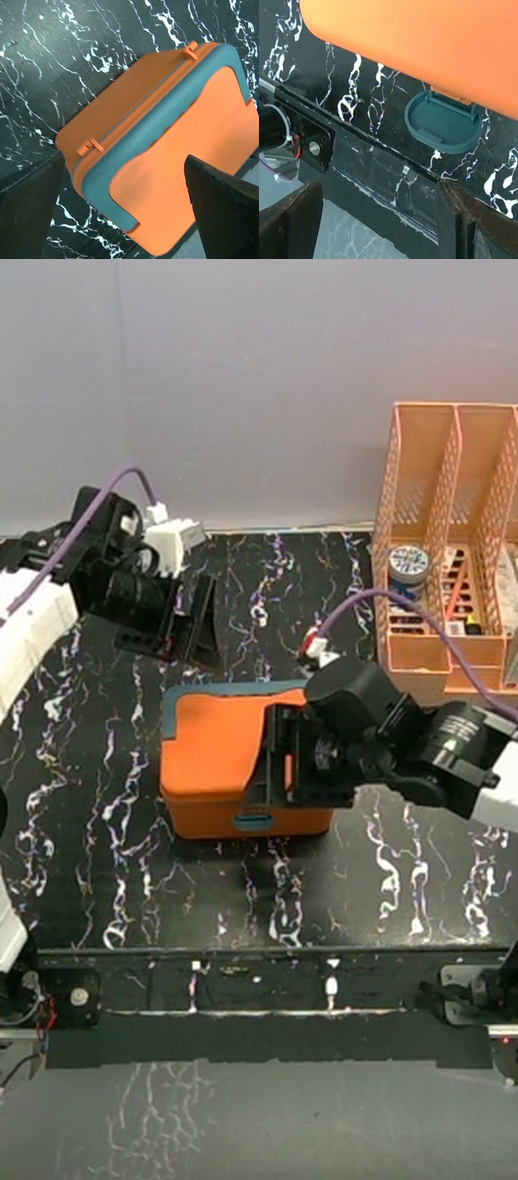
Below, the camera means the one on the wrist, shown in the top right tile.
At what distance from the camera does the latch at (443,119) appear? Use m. ~0.203 meters
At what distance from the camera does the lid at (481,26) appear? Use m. ~0.147 meters
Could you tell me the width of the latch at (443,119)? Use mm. ~31 millimeters
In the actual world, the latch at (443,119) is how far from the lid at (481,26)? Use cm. ~6.7 centimeters
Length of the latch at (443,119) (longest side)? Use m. ~0.048 meters
